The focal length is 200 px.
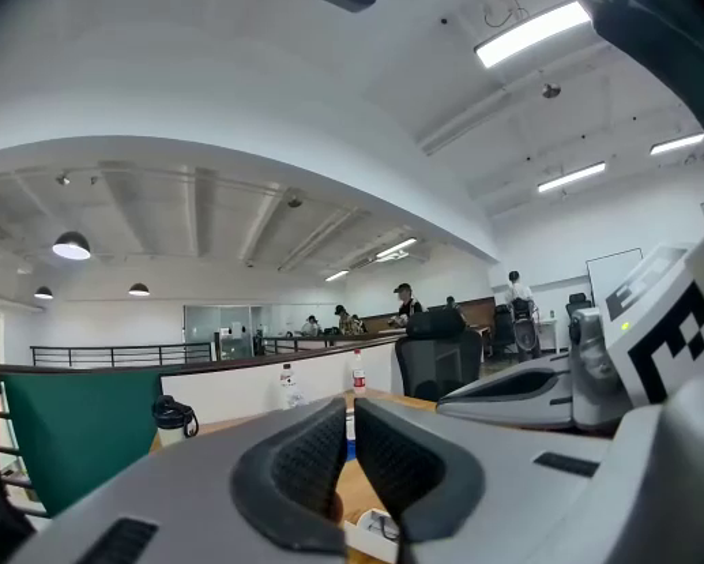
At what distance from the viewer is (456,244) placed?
8.556 ft

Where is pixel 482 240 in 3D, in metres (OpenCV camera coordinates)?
(2.121, -0.707, 3.051)

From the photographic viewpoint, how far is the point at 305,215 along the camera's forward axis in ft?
12.439

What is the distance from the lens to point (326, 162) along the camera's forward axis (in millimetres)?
1321

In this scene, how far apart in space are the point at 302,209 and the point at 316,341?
7.621 feet

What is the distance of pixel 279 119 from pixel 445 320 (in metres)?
1.679

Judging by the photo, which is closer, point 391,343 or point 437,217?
point 391,343

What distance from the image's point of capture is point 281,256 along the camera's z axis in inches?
205.60

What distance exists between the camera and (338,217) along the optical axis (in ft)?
12.380

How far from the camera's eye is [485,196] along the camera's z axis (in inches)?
123.69

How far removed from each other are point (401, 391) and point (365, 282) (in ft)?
13.889

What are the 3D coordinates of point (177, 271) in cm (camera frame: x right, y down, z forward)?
(-419.8, -33.4, 408.8)

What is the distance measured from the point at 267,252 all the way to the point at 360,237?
7.650 ft

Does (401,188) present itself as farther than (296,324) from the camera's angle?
No

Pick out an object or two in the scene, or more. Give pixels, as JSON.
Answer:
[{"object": "case", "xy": [369, 538]}]

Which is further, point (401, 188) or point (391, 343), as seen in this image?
point (401, 188)

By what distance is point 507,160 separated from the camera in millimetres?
2460

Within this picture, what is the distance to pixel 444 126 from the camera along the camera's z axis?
80.27 inches
